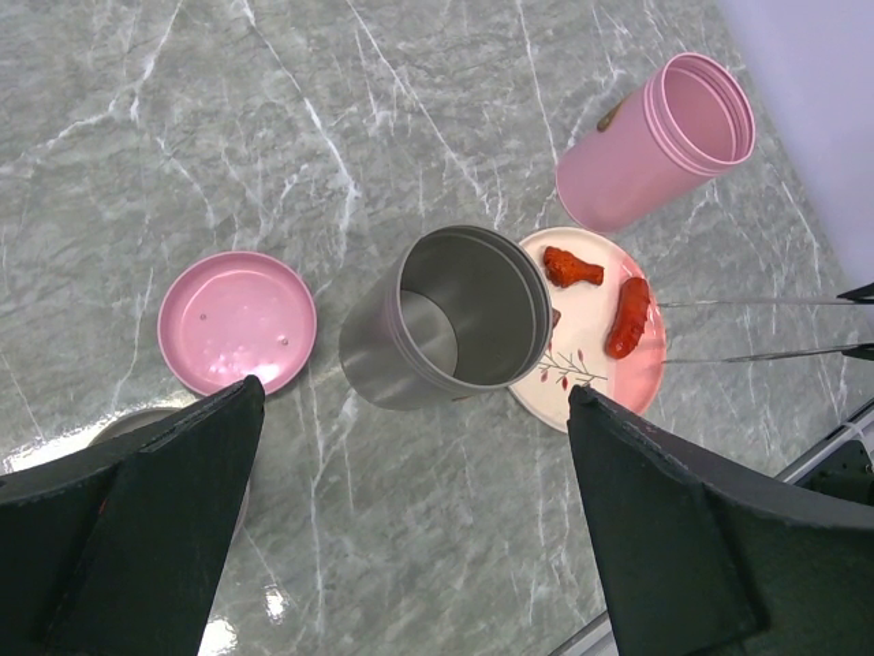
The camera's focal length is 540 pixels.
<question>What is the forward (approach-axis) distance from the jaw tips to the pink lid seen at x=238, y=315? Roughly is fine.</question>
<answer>19 cm</answer>
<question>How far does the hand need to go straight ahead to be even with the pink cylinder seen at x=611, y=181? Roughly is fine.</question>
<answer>35 cm</answer>
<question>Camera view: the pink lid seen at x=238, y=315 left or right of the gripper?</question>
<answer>Left</answer>
